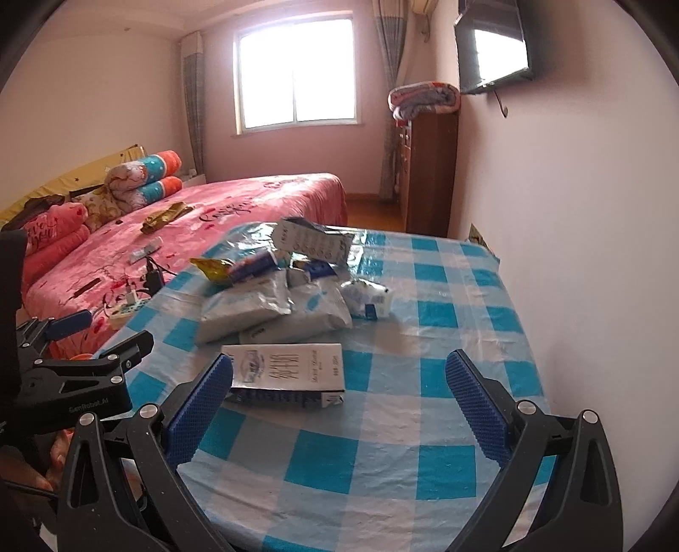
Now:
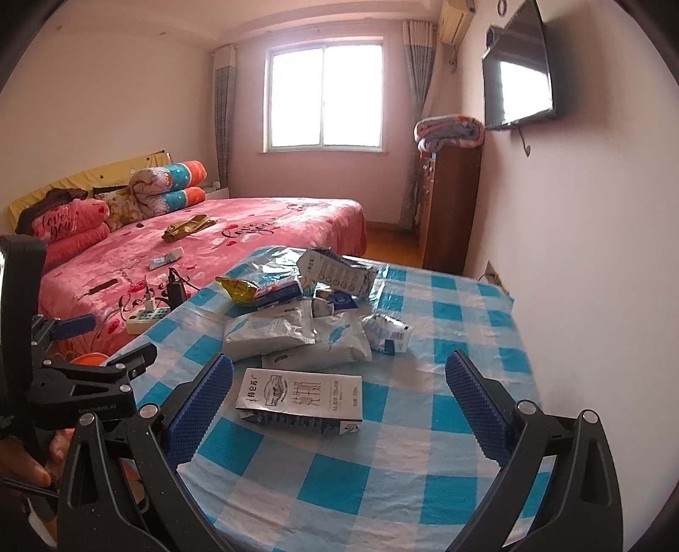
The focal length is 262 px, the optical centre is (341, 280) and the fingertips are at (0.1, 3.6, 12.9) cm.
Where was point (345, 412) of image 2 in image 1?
[326, 383]
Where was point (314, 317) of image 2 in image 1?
[289, 287]
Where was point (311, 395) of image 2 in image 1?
[289, 367]
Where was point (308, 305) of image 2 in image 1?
[283, 275]
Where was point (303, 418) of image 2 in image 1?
[282, 393]
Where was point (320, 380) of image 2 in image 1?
[297, 351]
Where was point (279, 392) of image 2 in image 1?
[255, 368]
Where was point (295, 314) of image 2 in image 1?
[269, 285]
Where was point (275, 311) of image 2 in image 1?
[249, 284]
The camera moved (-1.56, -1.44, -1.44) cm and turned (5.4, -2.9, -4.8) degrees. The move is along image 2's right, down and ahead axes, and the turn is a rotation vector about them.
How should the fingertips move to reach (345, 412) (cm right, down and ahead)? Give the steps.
In image 1: (326, 383)
Lens distortion: too large to triangulate
Depth by eye: about 23.4 cm
Right of the camera: about 0.4 cm
Down from the camera: about 13.0 cm
Offset = (right, down, depth) - fingertips = (0.4, 13.0, 23.4) - (0.1, 3.6, 12.9) = (0.3, 9.4, 10.5) cm
Is that point where the fingertips would close? no
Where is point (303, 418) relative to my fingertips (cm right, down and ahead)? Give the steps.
In image 1: (282, 393)
Lens distortion: too large to triangulate
Depth by eye: about 22.7 cm
Right of the camera: about -3.7 cm
Down from the camera: about 13.4 cm
Offset = (right, down, depth) - fingertips = (-3.7, 13.4, 22.7) - (0.1, 3.6, 12.9) = (-3.8, 9.8, 9.8) cm
Is that point where the fingertips would close? no
